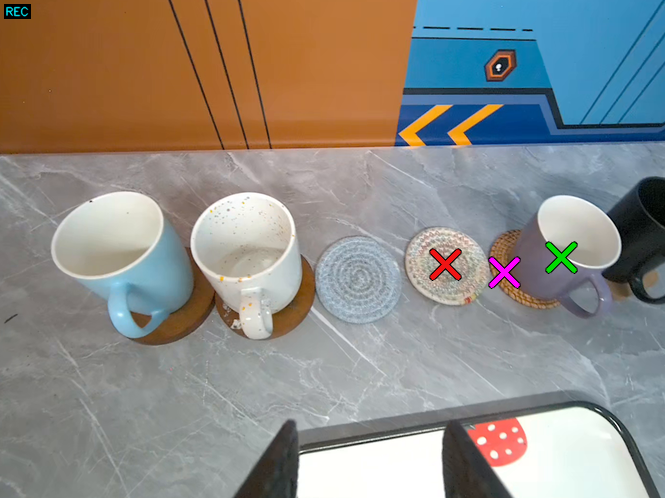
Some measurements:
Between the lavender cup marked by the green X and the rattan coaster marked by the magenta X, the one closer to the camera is the lavender cup.
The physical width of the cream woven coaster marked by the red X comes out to 106 mm.
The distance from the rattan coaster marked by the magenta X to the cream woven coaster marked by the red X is 75 mm.
